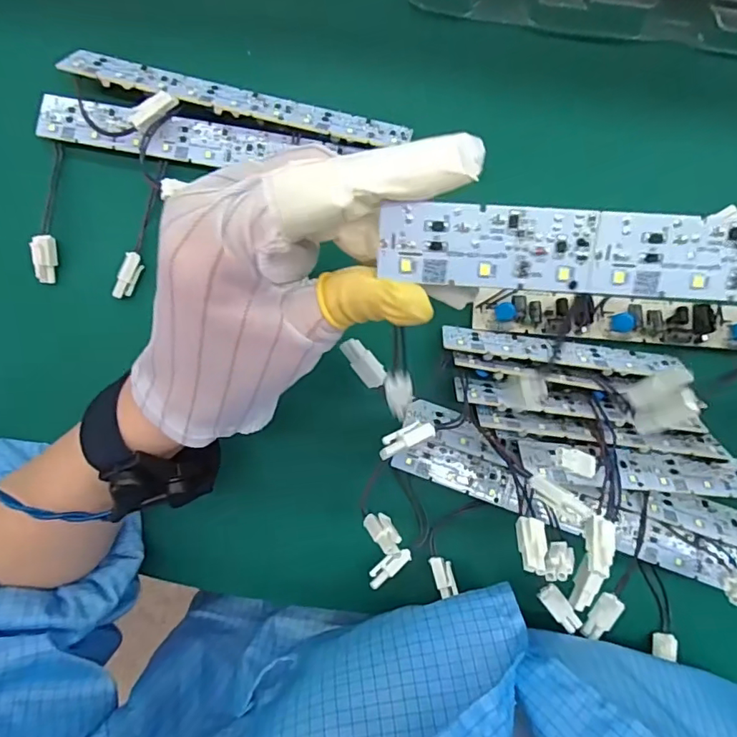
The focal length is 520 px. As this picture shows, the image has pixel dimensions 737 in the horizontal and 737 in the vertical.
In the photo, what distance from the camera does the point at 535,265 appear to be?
156 millimetres

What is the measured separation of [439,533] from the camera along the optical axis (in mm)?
288

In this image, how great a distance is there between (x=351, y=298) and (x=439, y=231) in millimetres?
33

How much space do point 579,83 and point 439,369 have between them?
193 mm

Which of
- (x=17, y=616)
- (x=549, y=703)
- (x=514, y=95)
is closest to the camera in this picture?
(x=549, y=703)

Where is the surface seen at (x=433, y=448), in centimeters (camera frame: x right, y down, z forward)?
(3.6, 4.4, 28.4)

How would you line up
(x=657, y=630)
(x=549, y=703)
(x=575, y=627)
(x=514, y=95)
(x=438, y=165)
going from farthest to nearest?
(x=514, y=95)
(x=657, y=630)
(x=575, y=627)
(x=549, y=703)
(x=438, y=165)

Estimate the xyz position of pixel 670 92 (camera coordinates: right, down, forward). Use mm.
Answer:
(177, -161, 303)

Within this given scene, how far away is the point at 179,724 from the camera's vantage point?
0.829 feet

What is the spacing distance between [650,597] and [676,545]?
3.6 cm

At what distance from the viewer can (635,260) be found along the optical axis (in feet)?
0.509

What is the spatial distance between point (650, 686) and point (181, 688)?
0.228 metres

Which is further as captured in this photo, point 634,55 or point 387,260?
point 634,55

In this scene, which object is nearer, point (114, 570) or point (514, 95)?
point (114, 570)

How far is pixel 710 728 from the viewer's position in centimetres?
22.4

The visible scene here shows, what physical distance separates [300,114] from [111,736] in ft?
1.010

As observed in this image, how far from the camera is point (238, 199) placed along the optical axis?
0.144 metres

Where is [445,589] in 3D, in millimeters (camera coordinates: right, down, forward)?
(41, 117, 274)

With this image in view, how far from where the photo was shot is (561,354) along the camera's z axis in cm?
27.4

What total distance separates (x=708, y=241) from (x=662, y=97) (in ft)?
0.690

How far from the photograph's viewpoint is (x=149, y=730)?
0.235 meters

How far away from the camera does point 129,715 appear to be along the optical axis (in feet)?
0.766

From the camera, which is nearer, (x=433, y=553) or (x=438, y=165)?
(x=438, y=165)
